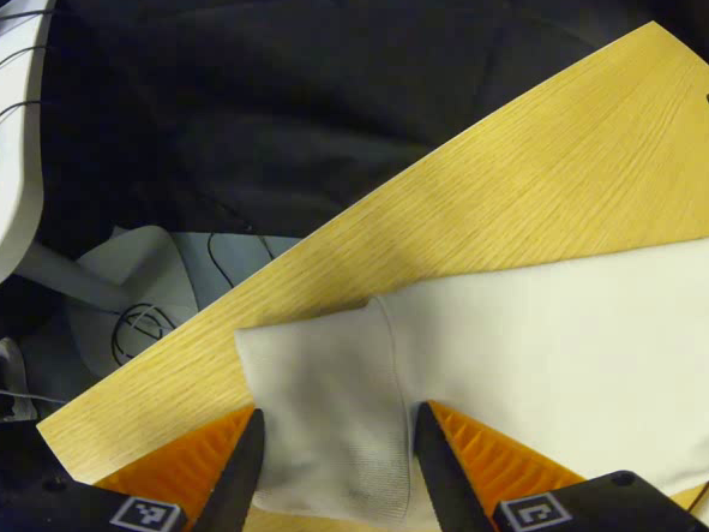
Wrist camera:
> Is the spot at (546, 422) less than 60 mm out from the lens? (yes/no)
No
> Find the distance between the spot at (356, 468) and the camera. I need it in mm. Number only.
135
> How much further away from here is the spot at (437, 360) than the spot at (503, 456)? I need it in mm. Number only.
47
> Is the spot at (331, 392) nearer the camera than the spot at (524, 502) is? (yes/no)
No
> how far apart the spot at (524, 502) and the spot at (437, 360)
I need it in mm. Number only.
84
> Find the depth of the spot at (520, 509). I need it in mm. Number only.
67
